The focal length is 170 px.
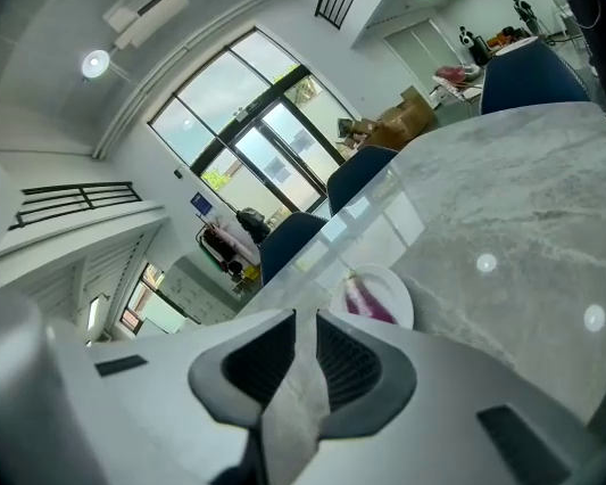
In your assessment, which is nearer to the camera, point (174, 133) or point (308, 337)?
point (308, 337)

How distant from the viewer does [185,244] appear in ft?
11.493

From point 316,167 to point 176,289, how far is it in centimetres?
420.8

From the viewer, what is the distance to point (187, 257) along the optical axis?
3.594 m

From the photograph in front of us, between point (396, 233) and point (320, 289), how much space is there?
19.7 centimetres

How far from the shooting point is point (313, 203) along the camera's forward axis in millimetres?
3908

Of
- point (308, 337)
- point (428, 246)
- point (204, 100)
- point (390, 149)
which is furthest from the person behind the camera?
point (204, 100)

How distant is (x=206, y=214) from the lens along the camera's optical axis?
3.381 meters

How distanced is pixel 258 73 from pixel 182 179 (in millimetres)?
2966

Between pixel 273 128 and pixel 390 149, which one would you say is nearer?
pixel 390 149

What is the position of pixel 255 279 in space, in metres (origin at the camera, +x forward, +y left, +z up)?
(3.543, 1.009, -0.788)

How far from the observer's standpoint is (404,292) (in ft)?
0.689

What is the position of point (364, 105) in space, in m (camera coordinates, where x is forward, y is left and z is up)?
(3.036, -1.375, 3.067)

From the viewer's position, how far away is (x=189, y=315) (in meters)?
3.903

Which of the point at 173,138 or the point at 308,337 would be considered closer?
the point at 308,337

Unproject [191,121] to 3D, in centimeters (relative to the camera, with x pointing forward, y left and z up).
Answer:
(300.2, 260.4, 274.0)

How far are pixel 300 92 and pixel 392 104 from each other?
2.208 metres

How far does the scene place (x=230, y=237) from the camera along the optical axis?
315.2 cm

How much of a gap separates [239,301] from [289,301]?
12.526 feet

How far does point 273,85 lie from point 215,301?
494.3 centimetres

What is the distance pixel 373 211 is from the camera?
0.423 m

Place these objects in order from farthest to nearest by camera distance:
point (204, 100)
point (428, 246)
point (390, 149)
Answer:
1. point (204, 100)
2. point (390, 149)
3. point (428, 246)

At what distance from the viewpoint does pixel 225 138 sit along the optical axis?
10.607ft
